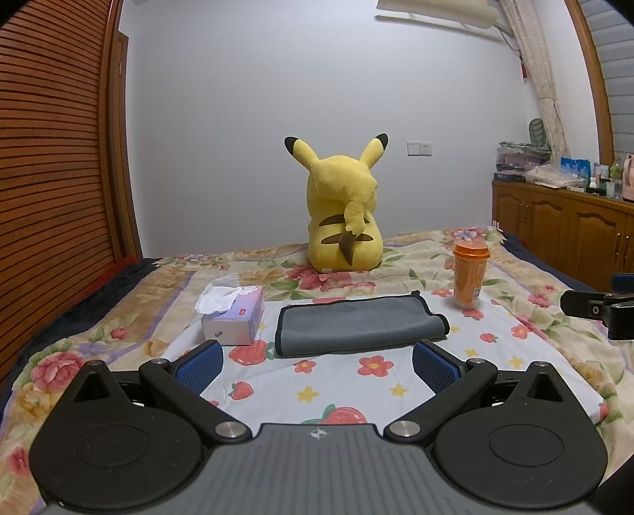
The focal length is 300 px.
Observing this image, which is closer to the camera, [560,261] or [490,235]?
[490,235]

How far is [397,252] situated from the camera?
102.6cm

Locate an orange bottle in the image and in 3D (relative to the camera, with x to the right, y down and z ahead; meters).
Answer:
(469, 275), at (0.301, 0.003, 0.547)

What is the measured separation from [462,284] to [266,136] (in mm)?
1538

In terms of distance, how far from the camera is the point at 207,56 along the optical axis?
142.9cm

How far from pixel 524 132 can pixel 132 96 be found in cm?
288.4

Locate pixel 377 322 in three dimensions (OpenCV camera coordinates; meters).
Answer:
(0.102, 0.087, 0.522)

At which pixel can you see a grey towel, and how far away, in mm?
(358, 327), 506 mm

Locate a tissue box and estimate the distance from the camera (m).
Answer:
(234,317), 0.487 m

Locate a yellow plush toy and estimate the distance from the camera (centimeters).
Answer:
(342, 214), 85.3 centimeters

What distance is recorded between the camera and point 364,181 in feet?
2.626

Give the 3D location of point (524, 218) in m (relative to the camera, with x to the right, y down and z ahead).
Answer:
(1.271, -0.351, 1.499)

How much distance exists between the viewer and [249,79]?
152.1cm

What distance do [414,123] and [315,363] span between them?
1775mm

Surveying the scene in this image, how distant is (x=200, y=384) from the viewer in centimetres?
11.4

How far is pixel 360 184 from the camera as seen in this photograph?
0.796 meters

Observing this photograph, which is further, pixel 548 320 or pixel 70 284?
pixel 70 284

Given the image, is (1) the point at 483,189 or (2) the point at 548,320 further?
(1) the point at 483,189

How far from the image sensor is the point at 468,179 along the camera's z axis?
70.83 inches

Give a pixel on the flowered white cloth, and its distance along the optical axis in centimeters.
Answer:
[348, 380], 39.8 centimeters

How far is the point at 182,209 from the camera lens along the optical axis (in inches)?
69.90

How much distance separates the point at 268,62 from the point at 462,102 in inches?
52.14
